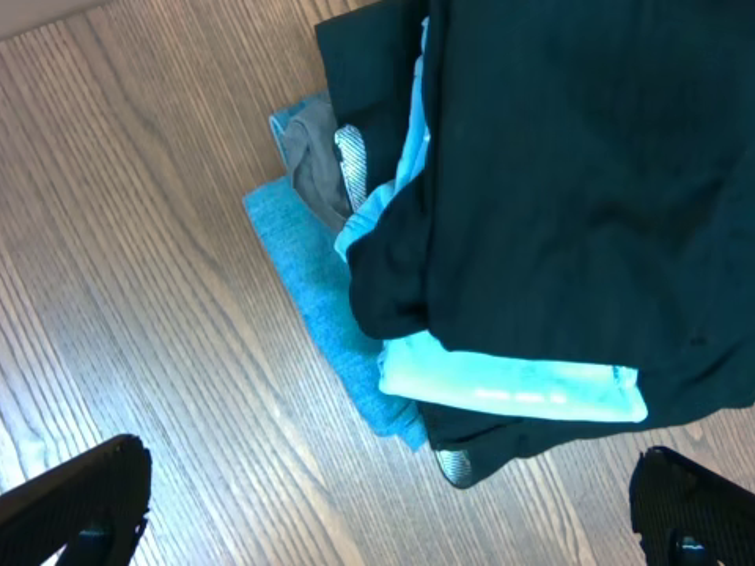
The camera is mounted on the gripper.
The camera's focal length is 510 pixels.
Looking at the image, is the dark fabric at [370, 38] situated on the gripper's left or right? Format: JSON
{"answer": "left"}

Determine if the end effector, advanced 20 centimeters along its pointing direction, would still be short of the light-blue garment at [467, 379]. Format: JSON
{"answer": false}

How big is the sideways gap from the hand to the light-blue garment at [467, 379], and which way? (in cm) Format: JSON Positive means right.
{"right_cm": 4.0}

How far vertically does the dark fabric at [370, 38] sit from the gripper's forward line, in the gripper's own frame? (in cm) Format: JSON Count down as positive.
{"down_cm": -7.0}

